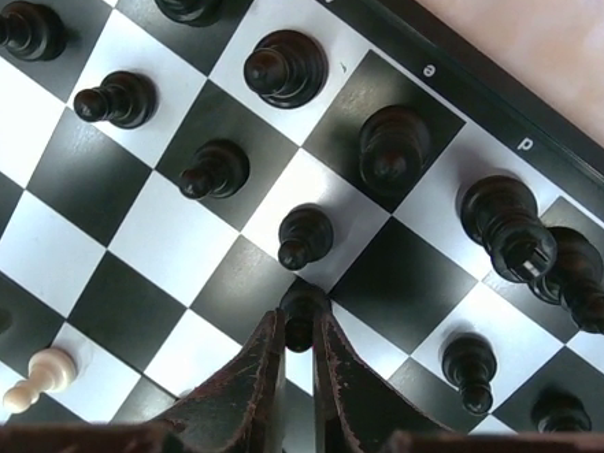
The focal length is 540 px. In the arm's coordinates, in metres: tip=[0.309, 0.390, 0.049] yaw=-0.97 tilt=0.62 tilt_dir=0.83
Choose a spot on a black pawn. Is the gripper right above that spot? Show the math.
Black pawn: at (28, 29)
Going straight down, the gripper lands at: (309, 303)
Gap right in the image ≈ -0.075 m
Gap up in the image ≈ 0.077 m
Image right, in the arm's axes = (cos(yaw), sin(yaw)) = (cos(-0.97), sin(-0.97)) = (0.565, -0.825)
Image up, in the arm's axes = (-sin(yaw), cos(yaw)) = (0.825, 0.565)
Move = gap right × image right + gap up × image up = -0.075 × (0.565, -0.825) + 0.077 × (0.825, 0.565) = (0.021, 0.105) m
New position = tip + move = (0.309, 0.390) + (0.021, 0.105) = (0.330, 0.495) m
Length of the move = √(0.021² + 0.105²) = 0.107 m
Lined up (within 0.02 m)? 0.107 ≥ 0.02, so no
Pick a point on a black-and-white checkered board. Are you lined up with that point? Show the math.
Black-and-white checkered board: at (48, 230)
Going straight down, the gripper lands at: (309, 303)
Gap right in the image ≈ -0.084 m
Gap up in the image ≈ 0.019 m
Image right, in the arm's axes = (cos(yaw), sin(yaw)) = (cos(-0.97), sin(-0.97)) = (0.565, -0.825)
Image up, in the arm's axes = (-sin(yaw), cos(yaw)) = (0.825, 0.565)
Move = gap right × image right + gap up × image up = -0.084 × (0.565, -0.825) + 0.019 × (0.825, 0.565) = (-0.032, 0.080) m
New position = tip + move = (0.309, 0.390) + (-0.032, 0.080) = (0.277, 0.470) m
Length of the move = √((-0.032)² + 0.080²) = 0.086 m
Lined up (within 0.02 m)? 0.086 ≥ 0.02, so no
